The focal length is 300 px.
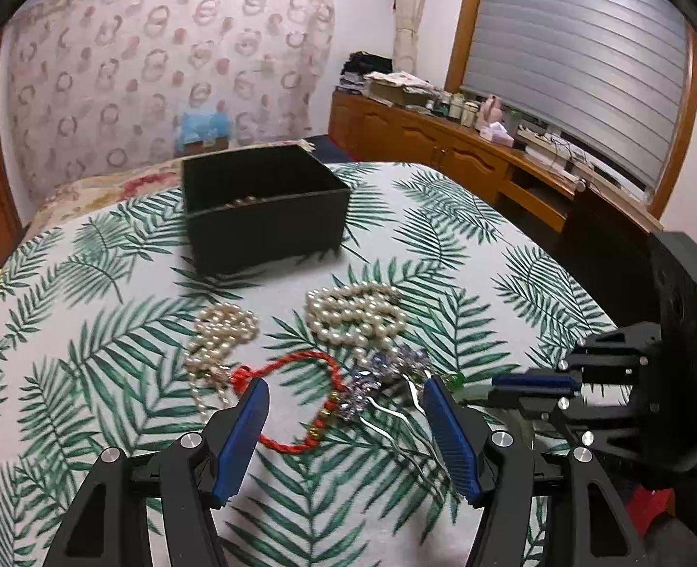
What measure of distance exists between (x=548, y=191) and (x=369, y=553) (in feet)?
4.823

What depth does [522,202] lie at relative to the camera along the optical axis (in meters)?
1.095

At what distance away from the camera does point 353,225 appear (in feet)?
0.963

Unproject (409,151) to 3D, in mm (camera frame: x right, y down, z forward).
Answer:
(350, -766, 1561)

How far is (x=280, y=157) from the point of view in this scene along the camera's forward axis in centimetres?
29.7

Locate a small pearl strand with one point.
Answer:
(223,335)

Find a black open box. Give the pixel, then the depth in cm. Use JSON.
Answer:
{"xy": [264, 210], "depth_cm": 19.8}

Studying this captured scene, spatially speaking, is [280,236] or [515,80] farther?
[515,80]

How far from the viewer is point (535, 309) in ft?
0.803

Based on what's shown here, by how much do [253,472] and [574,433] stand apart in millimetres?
167

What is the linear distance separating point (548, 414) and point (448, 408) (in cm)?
9.2

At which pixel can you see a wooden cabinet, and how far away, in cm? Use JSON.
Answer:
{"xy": [468, 152], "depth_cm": 125.4}

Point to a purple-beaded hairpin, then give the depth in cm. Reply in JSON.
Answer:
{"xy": [386, 374], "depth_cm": 15.8}

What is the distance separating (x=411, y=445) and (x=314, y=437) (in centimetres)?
5.3

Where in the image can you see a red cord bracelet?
[300, 402]

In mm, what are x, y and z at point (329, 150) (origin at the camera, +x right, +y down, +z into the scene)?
(-88, -647, 1331)

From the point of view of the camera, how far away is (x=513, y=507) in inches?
1.79

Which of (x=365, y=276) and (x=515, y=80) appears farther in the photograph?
(x=515, y=80)

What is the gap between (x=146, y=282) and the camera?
0.198 metres

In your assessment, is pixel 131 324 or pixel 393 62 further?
pixel 393 62

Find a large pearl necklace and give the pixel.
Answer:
(357, 311)

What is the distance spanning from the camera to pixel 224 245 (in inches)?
7.87

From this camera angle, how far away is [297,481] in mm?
118
